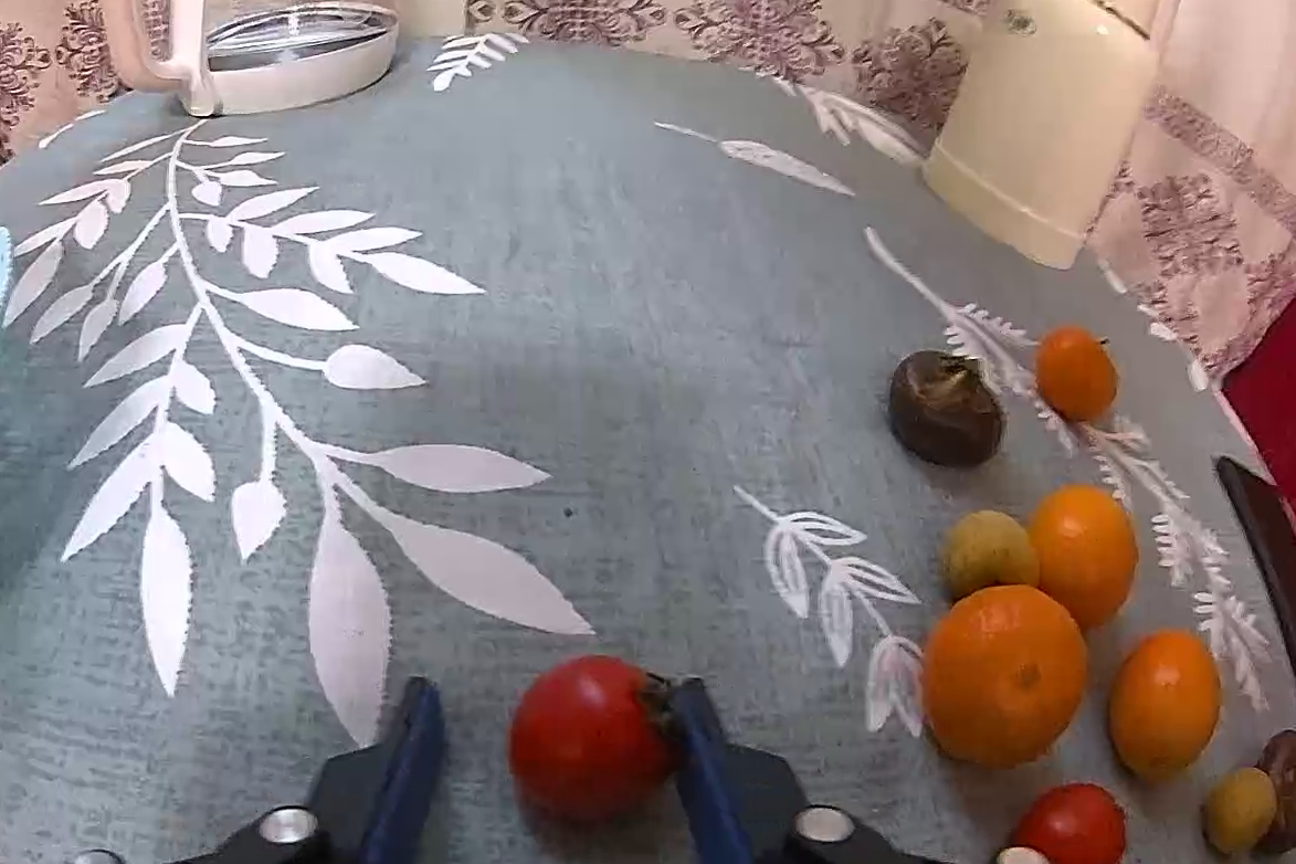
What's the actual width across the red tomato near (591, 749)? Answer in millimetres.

26 mm

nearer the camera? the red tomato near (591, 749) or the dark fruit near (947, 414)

the red tomato

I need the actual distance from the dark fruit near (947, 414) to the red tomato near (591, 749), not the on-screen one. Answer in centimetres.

Just about 14.8 cm.

